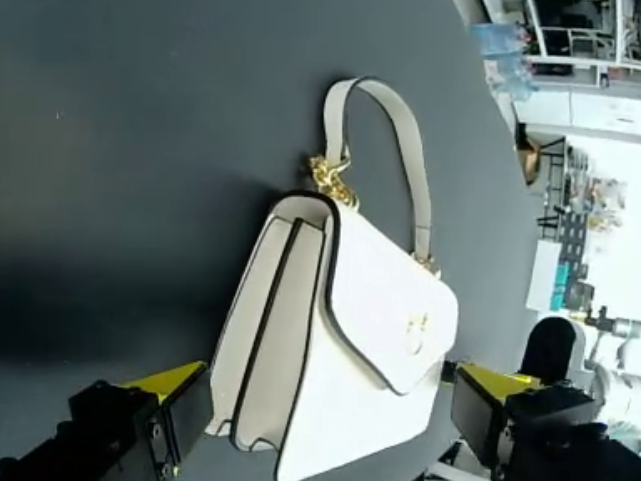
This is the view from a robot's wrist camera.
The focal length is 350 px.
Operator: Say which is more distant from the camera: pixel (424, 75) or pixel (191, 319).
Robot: Pixel (424, 75)
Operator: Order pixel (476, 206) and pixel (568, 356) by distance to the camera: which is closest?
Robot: Pixel (568, 356)
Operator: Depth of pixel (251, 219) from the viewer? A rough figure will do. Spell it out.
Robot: Eighteen centimetres
